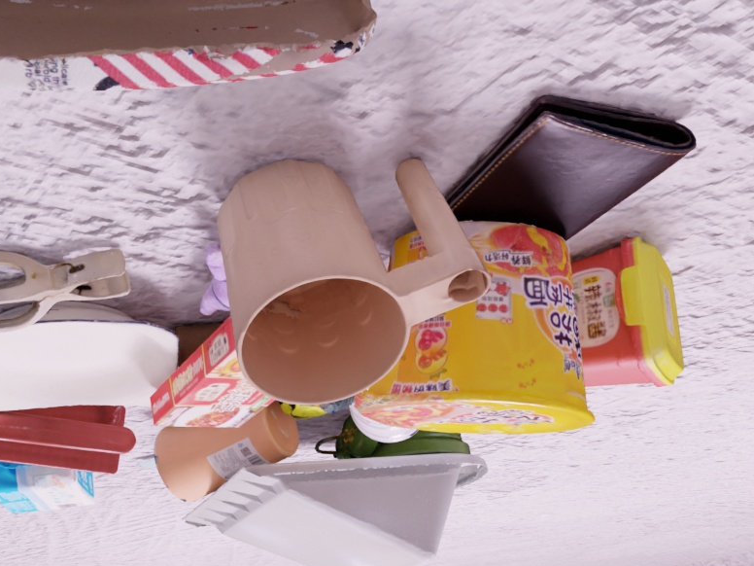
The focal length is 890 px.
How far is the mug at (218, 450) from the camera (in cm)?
84.1
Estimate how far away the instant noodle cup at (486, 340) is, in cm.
54.5
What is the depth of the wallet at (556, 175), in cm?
49.8
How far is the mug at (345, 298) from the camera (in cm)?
45.4
